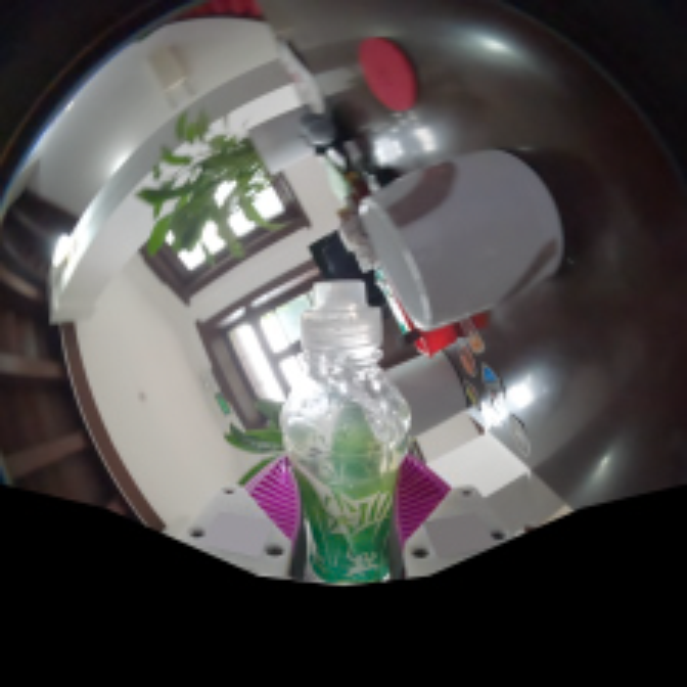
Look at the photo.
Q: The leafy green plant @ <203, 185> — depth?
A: 55.4cm
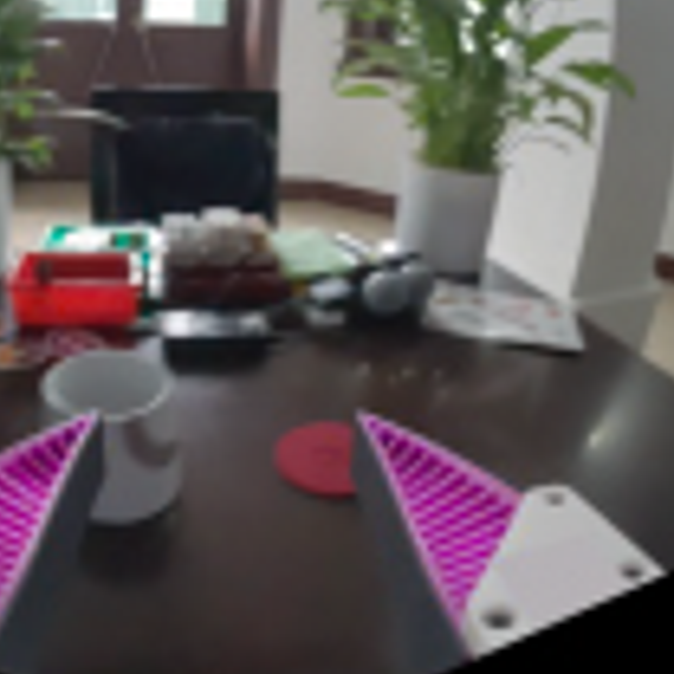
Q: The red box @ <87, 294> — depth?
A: 55.9cm
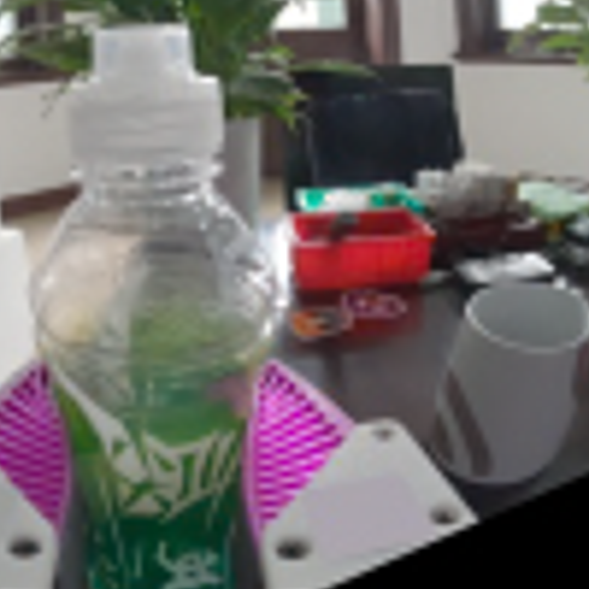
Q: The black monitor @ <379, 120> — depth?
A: 109.0cm
